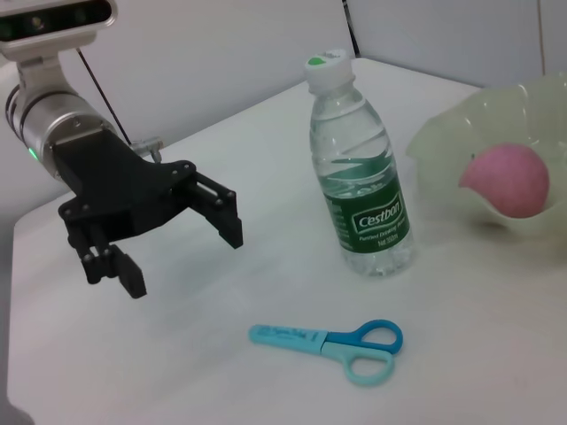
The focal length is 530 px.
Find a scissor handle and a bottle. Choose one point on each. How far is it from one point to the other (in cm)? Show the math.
Scissor handle: at (343, 353), depth ≈ 37.4 cm
Bottle: at (351, 148), depth ≈ 37.6 cm
Offset in the image plane ≈ 14.3 cm
Depth offset = 37.6 − 37.4 = 0.2 cm
Straight-line distance = √(offset in the image plane² + depth offset²) = √(14.3² + 0.2²) = 14.3 cm
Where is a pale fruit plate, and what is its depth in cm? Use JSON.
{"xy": [526, 114], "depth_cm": 51.3}
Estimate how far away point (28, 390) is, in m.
0.452
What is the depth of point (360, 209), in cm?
39.5
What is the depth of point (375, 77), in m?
0.809
